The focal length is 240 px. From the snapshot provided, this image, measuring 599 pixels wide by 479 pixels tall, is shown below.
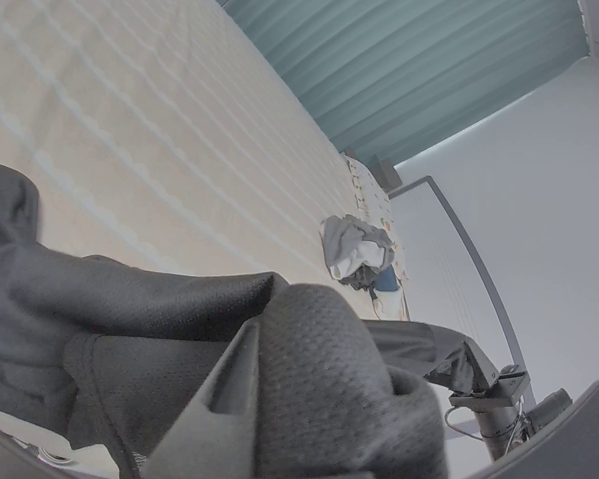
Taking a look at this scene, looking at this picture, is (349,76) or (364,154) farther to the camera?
(364,154)

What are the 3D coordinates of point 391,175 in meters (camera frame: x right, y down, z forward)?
(0.725, -0.477, 1.761)

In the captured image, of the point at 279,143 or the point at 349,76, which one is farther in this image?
the point at 349,76

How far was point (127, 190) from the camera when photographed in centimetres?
22.0

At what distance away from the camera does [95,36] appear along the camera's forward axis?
197 millimetres

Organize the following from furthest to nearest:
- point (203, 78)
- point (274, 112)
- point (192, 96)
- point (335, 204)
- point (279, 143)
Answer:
point (335, 204)
point (274, 112)
point (279, 143)
point (203, 78)
point (192, 96)

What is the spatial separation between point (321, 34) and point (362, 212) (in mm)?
1133

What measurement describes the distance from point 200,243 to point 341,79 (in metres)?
1.58

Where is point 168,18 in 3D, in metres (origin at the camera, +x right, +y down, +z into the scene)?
(-0.320, -0.546, 0.377)

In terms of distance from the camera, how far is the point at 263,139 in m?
0.58

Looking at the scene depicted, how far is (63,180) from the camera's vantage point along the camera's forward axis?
6.17 inches

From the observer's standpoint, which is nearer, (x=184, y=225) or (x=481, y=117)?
(x=184, y=225)

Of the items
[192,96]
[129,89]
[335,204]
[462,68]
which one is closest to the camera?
[129,89]

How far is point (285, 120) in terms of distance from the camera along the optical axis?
0.81 m

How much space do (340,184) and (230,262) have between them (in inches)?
34.51

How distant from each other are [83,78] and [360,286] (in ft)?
2.69

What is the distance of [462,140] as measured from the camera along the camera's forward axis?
152.8cm

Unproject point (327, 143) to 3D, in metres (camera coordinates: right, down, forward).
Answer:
(0.165, -0.533, 1.265)

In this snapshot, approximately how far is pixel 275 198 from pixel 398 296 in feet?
1.93

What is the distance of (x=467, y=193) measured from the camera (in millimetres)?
1305

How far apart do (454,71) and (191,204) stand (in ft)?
6.33

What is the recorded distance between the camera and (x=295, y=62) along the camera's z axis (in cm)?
128.4

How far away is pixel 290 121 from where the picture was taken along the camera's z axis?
34.05 inches
